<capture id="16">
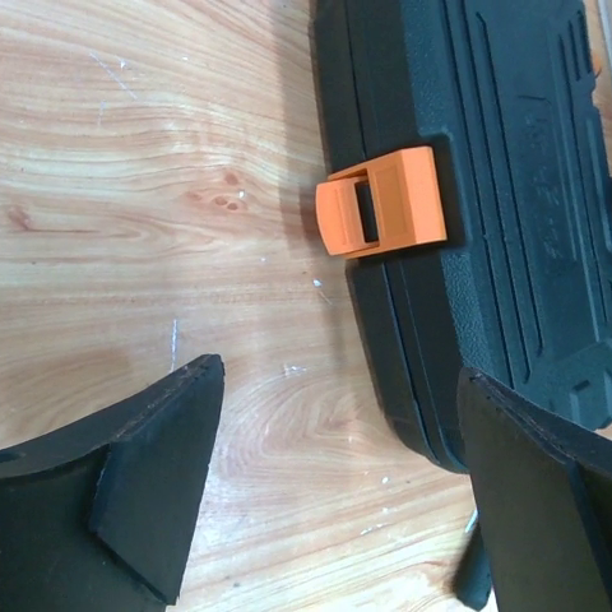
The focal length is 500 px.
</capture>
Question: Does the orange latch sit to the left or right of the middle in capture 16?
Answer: right

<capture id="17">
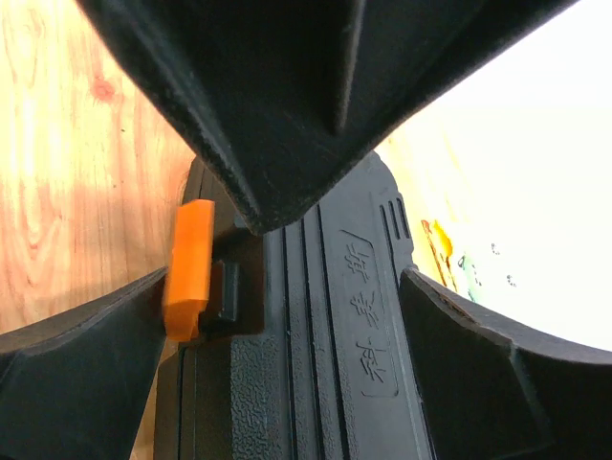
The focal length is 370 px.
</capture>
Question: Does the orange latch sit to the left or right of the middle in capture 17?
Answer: left

